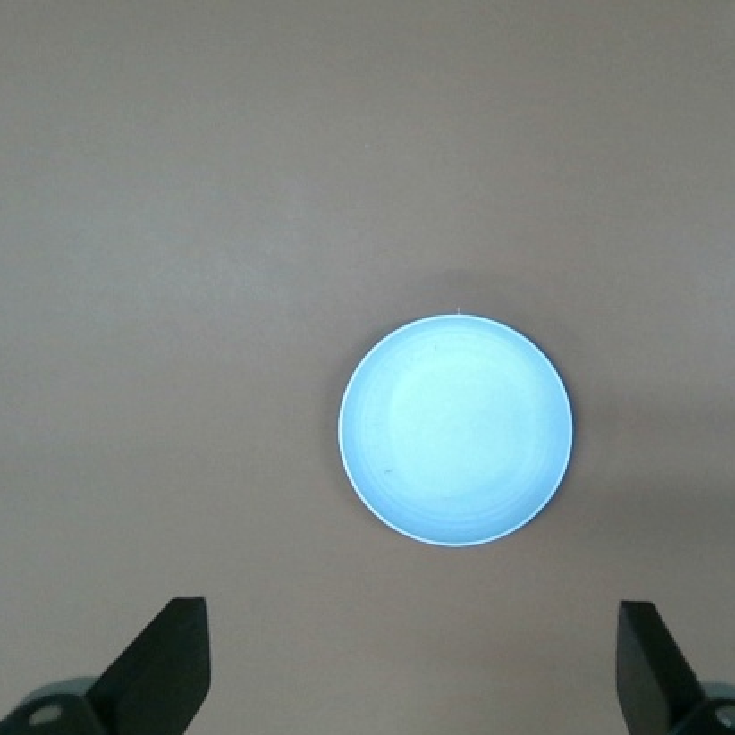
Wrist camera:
Centering the tool tip on the blue plate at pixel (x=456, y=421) calls for a sideways translation of 0.010 metres right.
Measured from the camera, the blue plate is 0.607 metres away.
